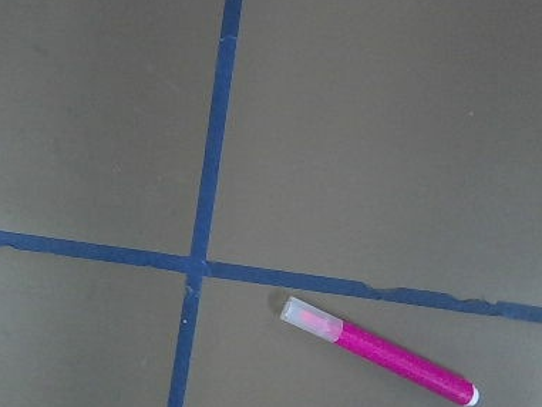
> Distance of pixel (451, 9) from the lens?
39.9 centimetres
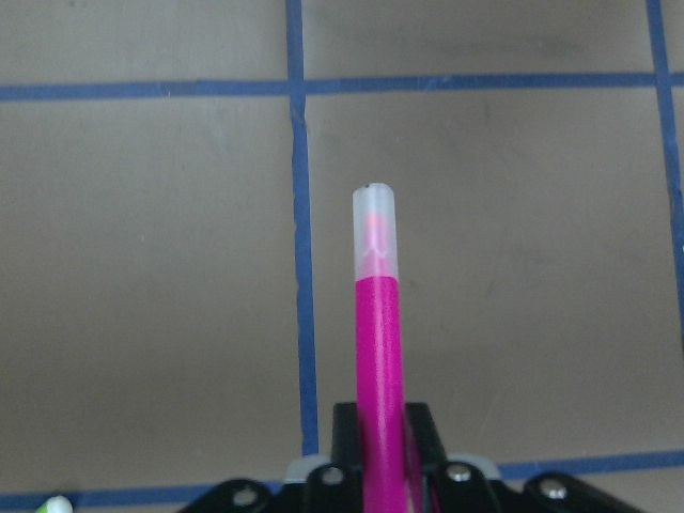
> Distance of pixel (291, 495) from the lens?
11.4 centimetres
